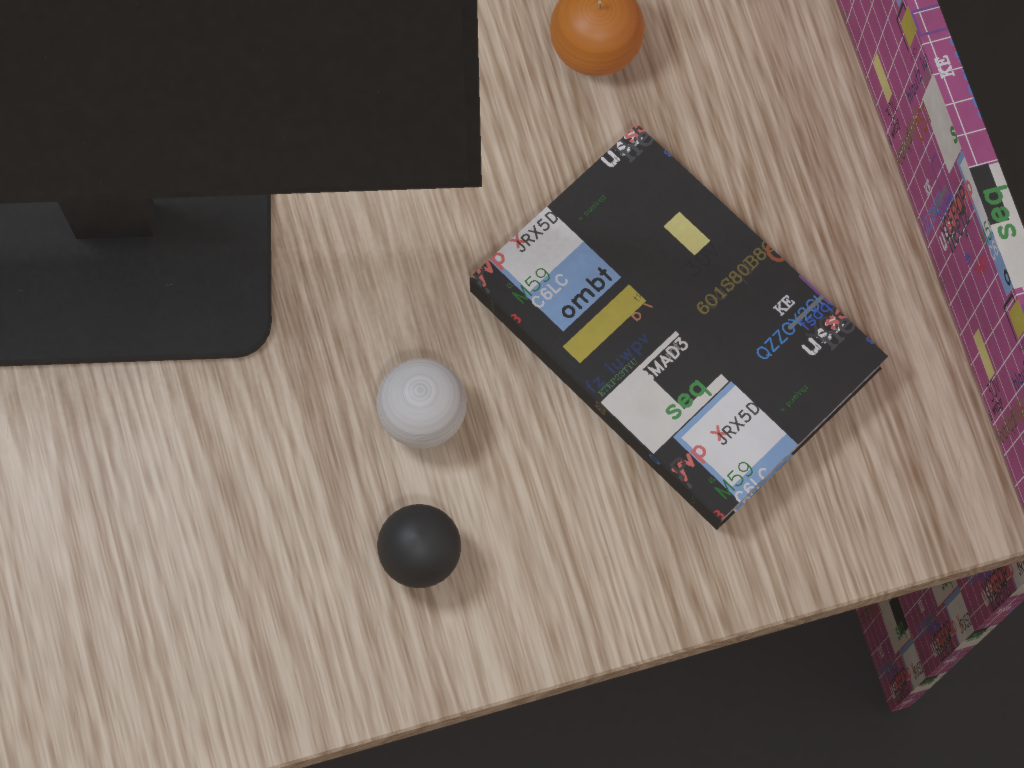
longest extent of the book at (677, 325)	0.25 m
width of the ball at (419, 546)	0.06 m
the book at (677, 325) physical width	0.17 m
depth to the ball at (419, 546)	1.50 m
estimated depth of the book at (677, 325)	1.58 m
